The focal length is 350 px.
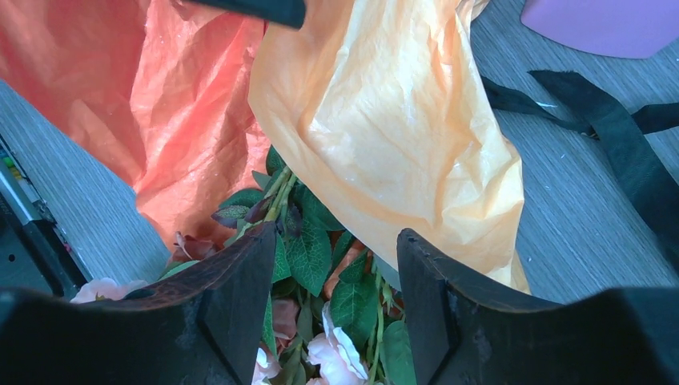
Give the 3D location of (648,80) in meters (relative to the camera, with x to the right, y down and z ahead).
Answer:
(0.217, -0.080, 0.242)

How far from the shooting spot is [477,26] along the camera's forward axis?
0.254 meters

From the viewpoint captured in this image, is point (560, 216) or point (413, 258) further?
point (560, 216)

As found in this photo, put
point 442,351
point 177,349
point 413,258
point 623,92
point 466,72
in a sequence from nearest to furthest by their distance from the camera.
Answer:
point 177,349, point 442,351, point 413,258, point 466,72, point 623,92

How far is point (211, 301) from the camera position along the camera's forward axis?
3.02 inches

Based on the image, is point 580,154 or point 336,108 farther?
point 580,154

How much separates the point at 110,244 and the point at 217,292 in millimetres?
271

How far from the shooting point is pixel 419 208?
0.711 ft

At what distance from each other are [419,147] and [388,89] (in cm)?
4.2

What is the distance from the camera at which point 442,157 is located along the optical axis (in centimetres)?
21.8

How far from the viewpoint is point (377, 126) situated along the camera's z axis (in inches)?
8.65

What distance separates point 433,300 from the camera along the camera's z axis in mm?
89

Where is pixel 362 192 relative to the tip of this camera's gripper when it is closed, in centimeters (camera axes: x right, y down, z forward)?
(1.6, -1.7, 5.9)

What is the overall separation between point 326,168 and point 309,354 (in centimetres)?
12.4

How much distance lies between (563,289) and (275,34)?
26.6cm

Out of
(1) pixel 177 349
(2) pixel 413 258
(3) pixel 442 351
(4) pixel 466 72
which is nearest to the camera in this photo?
(1) pixel 177 349

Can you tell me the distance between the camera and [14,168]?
0.986ft

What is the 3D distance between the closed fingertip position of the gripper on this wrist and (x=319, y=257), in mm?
83

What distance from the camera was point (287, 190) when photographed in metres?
0.225

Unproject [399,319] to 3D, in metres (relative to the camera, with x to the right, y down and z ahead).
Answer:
(0.038, 0.083, 0.227)

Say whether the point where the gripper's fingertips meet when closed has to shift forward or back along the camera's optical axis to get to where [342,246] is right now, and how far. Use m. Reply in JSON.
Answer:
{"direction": "forward", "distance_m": 0.080}

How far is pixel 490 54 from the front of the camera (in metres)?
0.254

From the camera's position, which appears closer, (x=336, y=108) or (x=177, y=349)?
(x=177, y=349)

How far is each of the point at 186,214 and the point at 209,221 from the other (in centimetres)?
1.8

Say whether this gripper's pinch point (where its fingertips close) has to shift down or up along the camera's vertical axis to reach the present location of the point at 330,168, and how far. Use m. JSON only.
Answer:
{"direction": "up", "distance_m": 0.032}

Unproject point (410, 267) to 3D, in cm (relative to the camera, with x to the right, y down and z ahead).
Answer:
(2.3, 2.5, 11.7)
